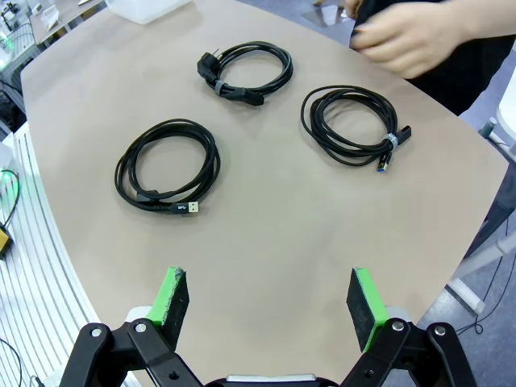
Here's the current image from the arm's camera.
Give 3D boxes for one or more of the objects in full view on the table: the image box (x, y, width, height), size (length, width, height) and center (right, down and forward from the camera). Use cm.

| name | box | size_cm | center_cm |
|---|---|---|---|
| coiled black power cord | [114, 119, 106, 95] | [16.2, 14.7, 2.0] | [-13.1, -4.2, 39.8] |
| coiled black power cord | [301, 85, 110, 87] | [15.0, 13.7, 2.0] | [13.8, -10.2, 39.4] |

